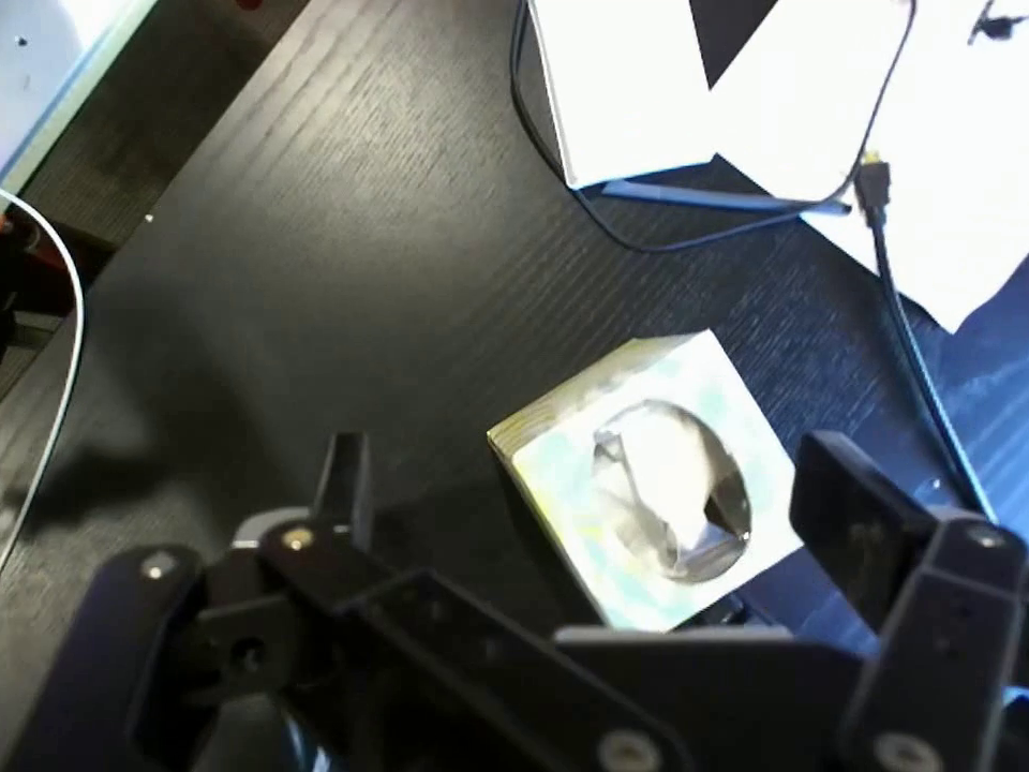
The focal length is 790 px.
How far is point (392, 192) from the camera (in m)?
0.497
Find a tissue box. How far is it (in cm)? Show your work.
Location: (642, 457)
Edge pixels: (555, 545), (762, 415)
Span in pixels = sqrt((762 - 555)^2 + (545 - 415)^2) = 244 px
Physical span: about 11.7 cm
Distance = focal length * physical span / span in pixels = 790 * 11.7 / 244 = 37.9 cm
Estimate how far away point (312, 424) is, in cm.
50.0
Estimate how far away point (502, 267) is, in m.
0.500
